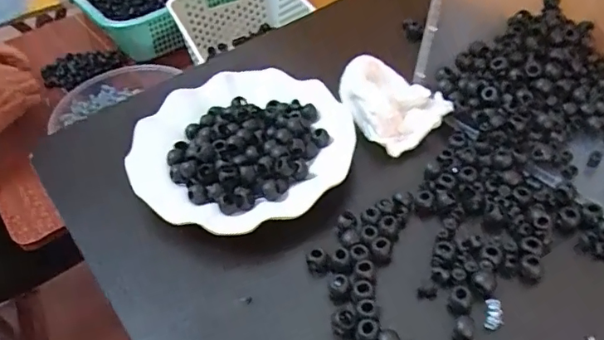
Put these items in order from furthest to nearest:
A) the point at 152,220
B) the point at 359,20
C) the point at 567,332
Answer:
the point at 359,20 → the point at 152,220 → the point at 567,332

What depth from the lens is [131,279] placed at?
0.388m

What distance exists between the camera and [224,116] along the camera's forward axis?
43.3cm

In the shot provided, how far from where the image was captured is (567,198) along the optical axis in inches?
14.16

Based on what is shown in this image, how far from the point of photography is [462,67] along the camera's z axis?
1.473 feet

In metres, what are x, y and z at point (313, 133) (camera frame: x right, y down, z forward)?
(0.009, -0.030, 0.420)

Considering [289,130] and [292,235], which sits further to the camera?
[289,130]

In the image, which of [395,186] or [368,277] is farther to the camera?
[395,186]

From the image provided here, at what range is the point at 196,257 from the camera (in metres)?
0.373

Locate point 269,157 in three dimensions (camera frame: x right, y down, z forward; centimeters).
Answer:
(-2.6, -1.0, 39.5)

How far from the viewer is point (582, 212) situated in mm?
357

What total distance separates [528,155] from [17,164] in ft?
2.334

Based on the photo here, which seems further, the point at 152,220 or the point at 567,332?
the point at 152,220

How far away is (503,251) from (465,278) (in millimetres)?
34

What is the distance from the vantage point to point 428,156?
0.412m

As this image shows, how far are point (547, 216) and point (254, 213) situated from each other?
0.687ft

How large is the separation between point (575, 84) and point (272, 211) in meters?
0.279

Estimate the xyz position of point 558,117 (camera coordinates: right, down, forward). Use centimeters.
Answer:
(21.0, -4.3, 41.7)

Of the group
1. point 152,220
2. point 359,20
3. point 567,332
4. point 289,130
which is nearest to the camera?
point 567,332

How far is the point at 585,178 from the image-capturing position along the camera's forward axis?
15.52 inches

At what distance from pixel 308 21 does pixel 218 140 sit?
0.277 metres

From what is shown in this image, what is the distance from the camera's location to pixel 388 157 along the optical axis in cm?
42.2

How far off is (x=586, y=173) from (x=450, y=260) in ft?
0.479
